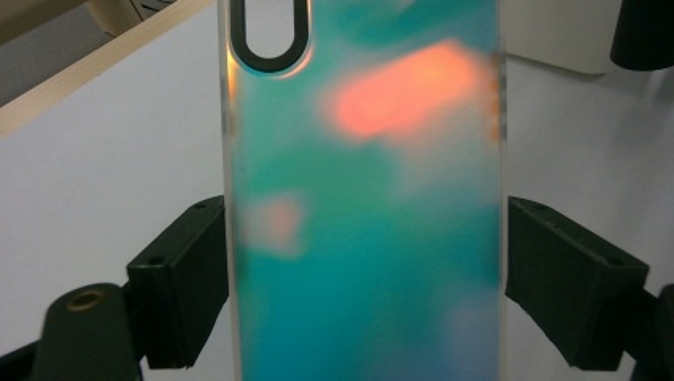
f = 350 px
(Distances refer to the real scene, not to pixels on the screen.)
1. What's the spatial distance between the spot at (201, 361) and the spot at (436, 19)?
0.175 m.
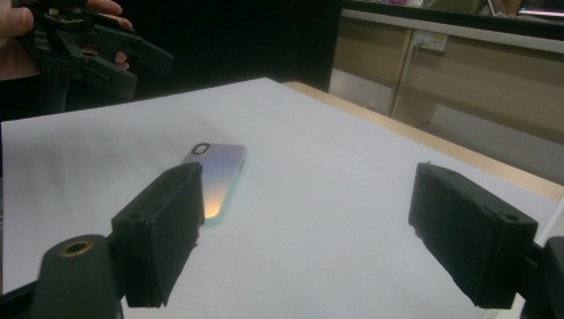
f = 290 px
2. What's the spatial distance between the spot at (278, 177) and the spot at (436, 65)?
1.560 m.
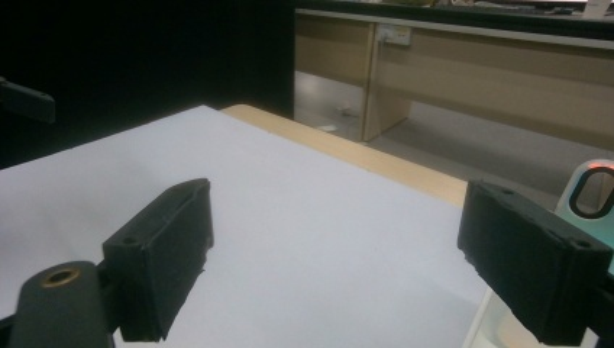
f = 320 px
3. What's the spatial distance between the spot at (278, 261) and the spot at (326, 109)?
2.188 m.
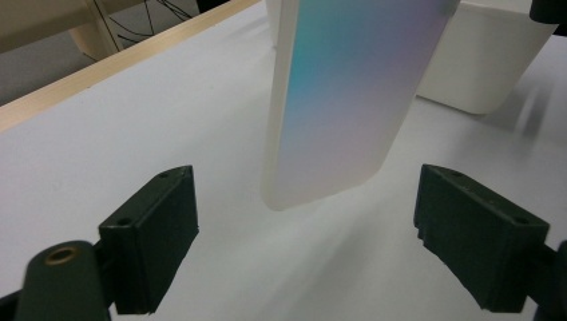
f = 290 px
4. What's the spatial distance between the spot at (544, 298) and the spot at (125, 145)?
0.293 m.
